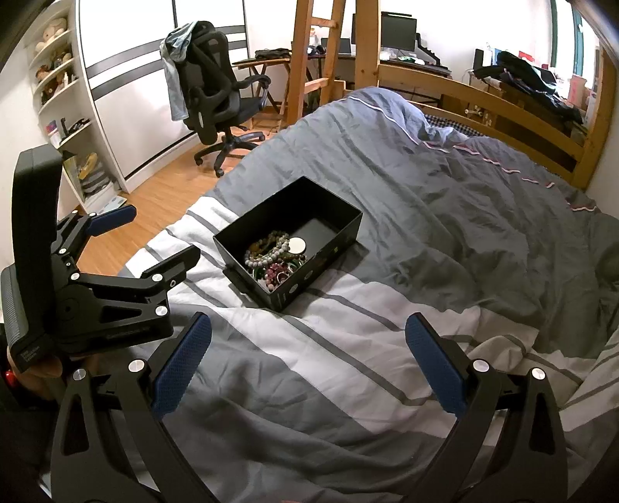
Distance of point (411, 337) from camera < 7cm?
no
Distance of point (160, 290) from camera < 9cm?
no
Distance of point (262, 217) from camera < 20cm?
no
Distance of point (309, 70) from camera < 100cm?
no
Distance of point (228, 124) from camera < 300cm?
yes
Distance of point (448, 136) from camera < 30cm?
no
